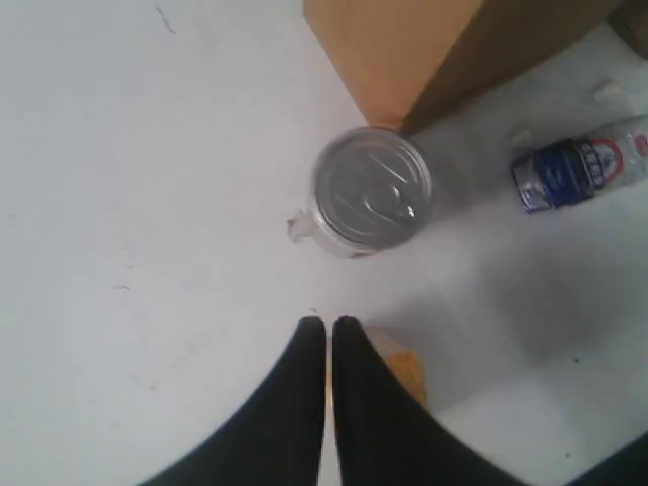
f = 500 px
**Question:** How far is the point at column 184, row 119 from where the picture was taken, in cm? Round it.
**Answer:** 42 cm

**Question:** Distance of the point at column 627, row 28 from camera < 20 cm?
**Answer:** Nope

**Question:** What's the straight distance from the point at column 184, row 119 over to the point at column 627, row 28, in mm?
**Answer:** 386 mm

